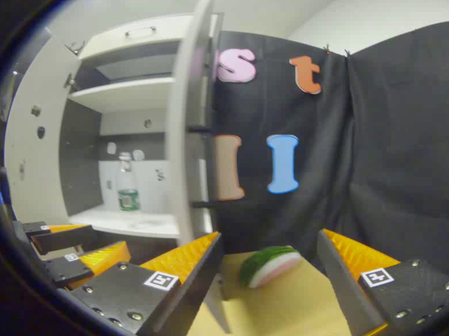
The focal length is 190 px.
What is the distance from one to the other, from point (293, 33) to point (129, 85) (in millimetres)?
2290

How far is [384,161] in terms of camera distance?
0.635 metres

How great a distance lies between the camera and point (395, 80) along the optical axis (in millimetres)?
485

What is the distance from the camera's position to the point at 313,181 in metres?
0.855

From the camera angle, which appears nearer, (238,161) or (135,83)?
(135,83)

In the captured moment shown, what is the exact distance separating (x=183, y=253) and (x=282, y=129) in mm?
807

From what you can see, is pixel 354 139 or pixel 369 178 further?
pixel 354 139

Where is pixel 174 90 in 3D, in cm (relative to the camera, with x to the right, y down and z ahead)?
(-6.4, -10.0, 19.5)

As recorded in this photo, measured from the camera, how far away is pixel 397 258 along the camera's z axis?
0.495m

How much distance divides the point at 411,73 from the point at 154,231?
1.230 m

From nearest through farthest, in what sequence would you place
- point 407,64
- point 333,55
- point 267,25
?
point 407,64
point 333,55
point 267,25

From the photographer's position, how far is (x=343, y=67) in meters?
0.784

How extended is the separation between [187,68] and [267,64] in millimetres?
779

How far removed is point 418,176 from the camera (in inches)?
17.56

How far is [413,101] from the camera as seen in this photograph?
0.423m

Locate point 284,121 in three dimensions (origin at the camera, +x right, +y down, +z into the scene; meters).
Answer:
(0.277, -0.255, 0.812)

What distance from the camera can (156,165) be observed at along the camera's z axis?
70.3 cm

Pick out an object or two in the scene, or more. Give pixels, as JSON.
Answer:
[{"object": "bottle", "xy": [127, 184]}, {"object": "yellow tabletop", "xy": [278, 308]}]
